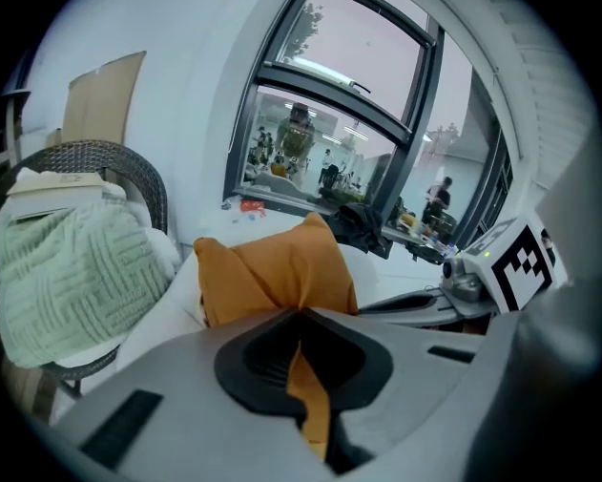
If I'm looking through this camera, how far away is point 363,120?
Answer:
0.605 m
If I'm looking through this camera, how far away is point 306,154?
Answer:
0.761 m
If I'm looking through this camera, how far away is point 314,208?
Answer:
0.825 m
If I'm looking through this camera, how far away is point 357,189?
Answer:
0.919 m
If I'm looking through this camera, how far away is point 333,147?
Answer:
0.746 m
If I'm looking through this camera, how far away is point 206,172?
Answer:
0.395 m
